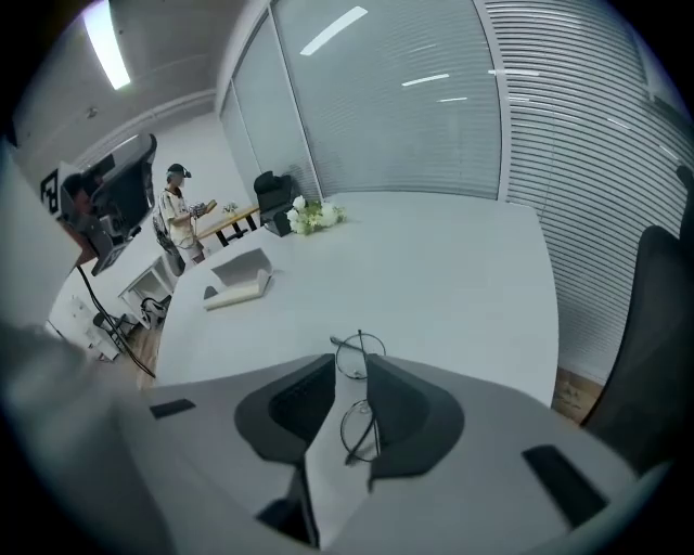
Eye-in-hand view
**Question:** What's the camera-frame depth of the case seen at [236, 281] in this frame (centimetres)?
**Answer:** 37.9 centimetres

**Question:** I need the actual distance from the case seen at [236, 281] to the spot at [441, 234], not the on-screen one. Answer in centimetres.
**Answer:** 51.6 centimetres

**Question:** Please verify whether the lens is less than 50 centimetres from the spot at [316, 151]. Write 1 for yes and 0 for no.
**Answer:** 0

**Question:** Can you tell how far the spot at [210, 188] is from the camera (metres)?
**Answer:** 2.112 metres

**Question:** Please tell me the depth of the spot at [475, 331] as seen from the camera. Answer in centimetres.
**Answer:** 15.7 centimetres

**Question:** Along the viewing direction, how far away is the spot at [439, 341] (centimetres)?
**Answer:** 16.2 centimetres

